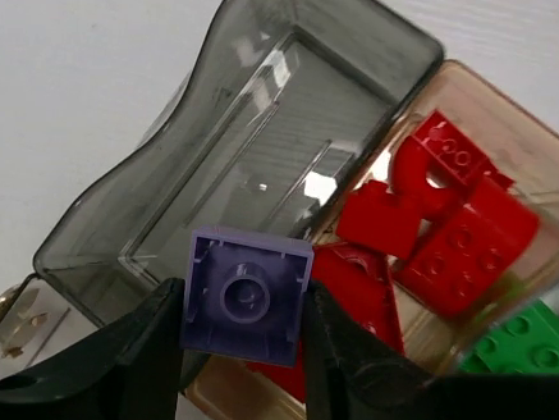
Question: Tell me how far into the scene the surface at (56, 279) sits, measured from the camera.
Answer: 19.3 centimetres.

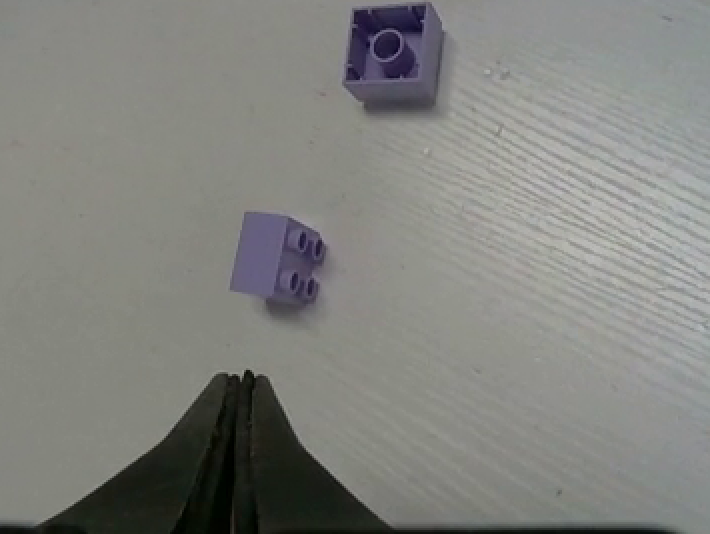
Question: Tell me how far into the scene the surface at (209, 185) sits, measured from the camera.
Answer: 34.9 centimetres.

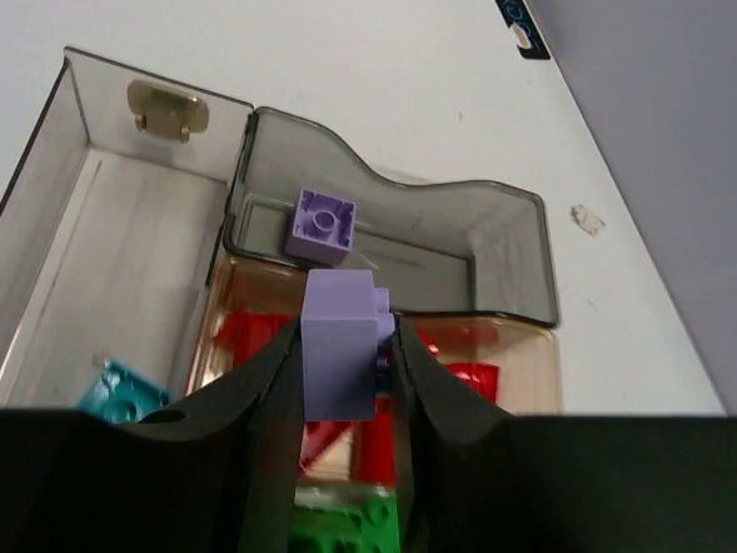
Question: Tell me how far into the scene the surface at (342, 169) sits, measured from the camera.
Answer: 25.8 centimetres.

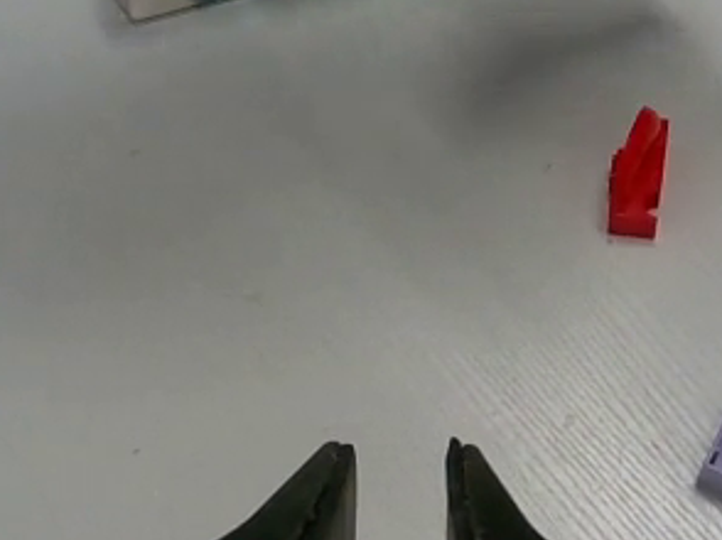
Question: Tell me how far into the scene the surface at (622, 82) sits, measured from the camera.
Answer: 42.3 centimetres.

